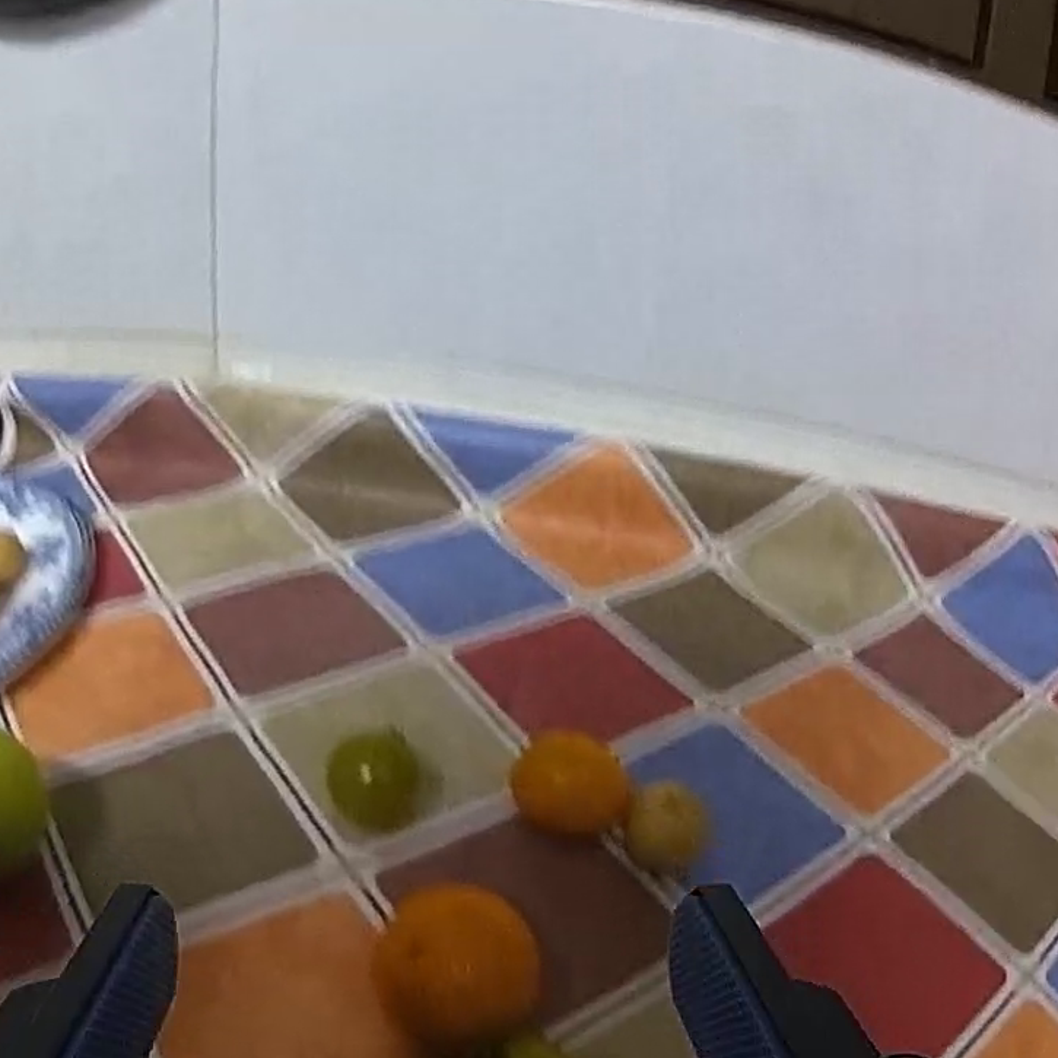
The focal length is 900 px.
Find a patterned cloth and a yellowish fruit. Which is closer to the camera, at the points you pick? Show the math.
Patterned cloth: at (981, 810), depth ≈ 28.2 cm
Yellowish fruit: at (666, 831), depth ≈ 24.4 cm
Comparison: 24.4 < 28.2
Closer to the camera: yellowish fruit
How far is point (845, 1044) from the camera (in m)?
0.08
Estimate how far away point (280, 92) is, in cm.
34.6
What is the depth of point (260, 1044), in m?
0.21
